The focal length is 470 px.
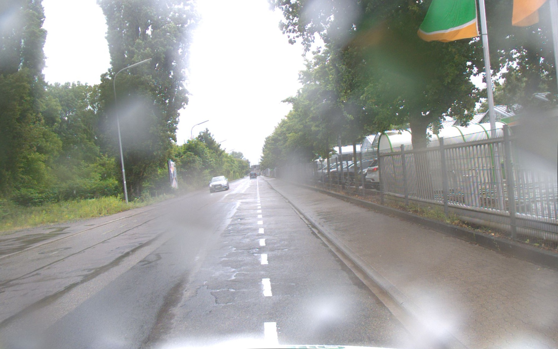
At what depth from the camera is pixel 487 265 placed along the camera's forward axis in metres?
6.34

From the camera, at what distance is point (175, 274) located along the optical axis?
24.2ft

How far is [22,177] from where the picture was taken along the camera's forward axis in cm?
4923

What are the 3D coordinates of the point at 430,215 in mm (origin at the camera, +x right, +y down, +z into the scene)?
(3260, 929, 10421)

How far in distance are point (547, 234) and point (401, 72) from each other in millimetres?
6349

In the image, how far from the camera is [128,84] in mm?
44593

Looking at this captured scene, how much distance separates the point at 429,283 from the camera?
5890 mm

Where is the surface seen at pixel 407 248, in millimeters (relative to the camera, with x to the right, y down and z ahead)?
(2163, 1278, 8197)

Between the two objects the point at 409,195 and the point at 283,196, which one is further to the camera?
the point at 283,196

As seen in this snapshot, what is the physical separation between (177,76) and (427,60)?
37.7 meters

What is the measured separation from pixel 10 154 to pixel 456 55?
1853 inches

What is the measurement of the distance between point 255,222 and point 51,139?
2456 inches

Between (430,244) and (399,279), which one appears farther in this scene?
(430,244)

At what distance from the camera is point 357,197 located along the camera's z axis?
18.2m

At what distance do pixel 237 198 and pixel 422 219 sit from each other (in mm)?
20235

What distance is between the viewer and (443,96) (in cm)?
1141

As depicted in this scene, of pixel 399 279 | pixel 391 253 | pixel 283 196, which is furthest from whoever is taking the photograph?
pixel 283 196

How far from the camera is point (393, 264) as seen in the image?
717cm

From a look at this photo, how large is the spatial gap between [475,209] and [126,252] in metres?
7.31

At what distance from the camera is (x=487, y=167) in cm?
830

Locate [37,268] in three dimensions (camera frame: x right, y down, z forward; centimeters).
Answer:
(-507, 191, 965)

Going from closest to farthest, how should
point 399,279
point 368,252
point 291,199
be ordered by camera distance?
point 399,279 < point 368,252 < point 291,199

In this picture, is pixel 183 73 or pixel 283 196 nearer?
pixel 283 196
